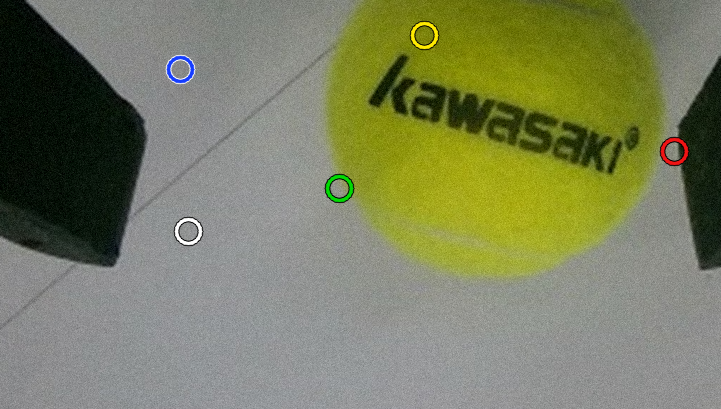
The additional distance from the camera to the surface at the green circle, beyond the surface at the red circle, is 2.8cm.
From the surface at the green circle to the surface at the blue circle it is 5.4cm.
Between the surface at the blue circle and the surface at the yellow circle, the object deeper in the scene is the surface at the blue circle.
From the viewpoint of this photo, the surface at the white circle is 18.9cm away.
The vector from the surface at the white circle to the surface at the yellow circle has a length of 11.5cm.
